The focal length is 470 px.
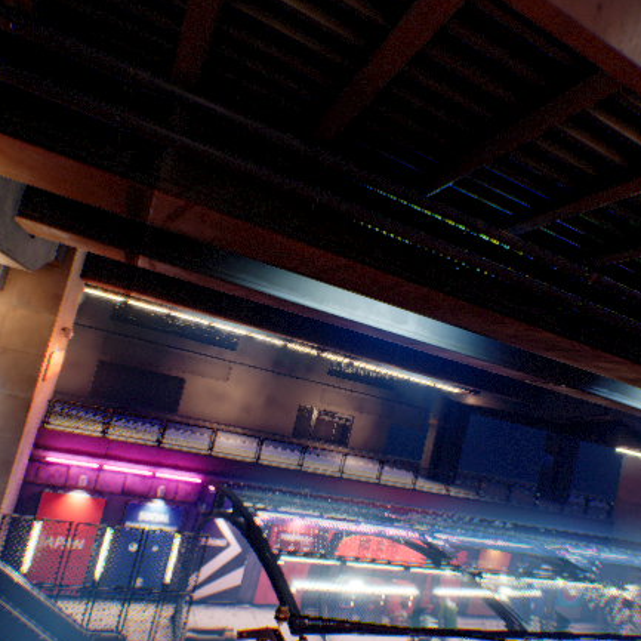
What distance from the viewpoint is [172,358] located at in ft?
140

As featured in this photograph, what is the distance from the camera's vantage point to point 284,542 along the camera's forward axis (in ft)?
79.7

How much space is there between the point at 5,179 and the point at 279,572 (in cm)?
1083

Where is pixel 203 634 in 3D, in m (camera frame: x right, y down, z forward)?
(-4.68, 12.57, 18.35)

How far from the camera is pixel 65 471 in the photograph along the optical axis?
812 inches

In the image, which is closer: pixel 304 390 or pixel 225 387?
pixel 225 387

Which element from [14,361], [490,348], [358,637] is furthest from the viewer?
[358,637]

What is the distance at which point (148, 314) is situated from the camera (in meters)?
41.8

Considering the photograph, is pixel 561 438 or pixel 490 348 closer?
pixel 490 348

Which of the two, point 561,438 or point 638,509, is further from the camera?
point 561,438

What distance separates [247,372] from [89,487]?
24.3 metres

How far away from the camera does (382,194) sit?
7191 millimetres

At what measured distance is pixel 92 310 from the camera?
131 feet

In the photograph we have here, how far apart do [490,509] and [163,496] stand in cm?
2017

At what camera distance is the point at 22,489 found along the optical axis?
65.7ft

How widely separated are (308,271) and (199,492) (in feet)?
59.3

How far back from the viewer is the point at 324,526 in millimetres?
25330

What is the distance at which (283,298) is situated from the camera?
40.2 ft

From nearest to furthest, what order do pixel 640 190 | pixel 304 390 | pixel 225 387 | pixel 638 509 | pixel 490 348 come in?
pixel 640 190
pixel 490 348
pixel 638 509
pixel 225 387
pixel 304 390

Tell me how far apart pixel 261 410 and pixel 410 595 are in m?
23.1

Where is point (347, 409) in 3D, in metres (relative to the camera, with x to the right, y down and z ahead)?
(2.73, 9.37, 48.88)

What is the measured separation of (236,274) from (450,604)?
19.7m

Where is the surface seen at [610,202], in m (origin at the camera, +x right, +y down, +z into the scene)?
(3.82, -1.54, 6.34)
